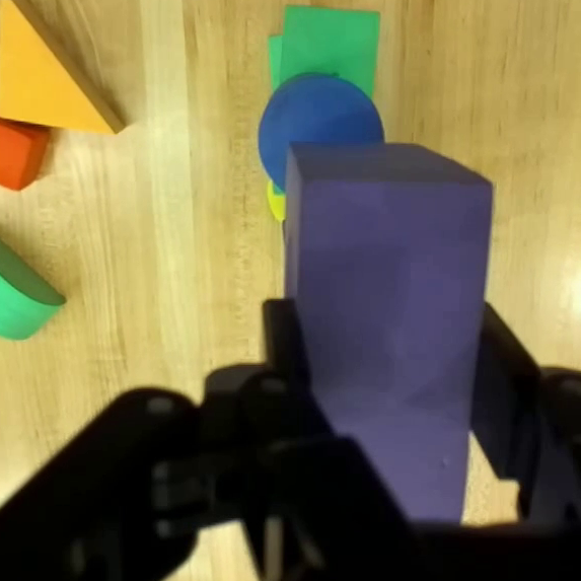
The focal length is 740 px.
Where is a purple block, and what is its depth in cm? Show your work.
Location: (390, 208)
Opposite edges: (301, 326), (478, 336)
Span in the image = √((478 - 301)² + (336 - 326)²) = 177 px
Actual span ≈ 3.8 cm
Depth = focal length · actual span / span in the image = 740 · 3.8 / 177 = 15.9 cm
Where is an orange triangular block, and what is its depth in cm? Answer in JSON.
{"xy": [48, 96], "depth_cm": 44.6}
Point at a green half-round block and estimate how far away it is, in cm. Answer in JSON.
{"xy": [7, 299], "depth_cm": 47.8}
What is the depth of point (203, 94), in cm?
48.3
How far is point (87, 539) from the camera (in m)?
0.09
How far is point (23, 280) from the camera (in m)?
0.49
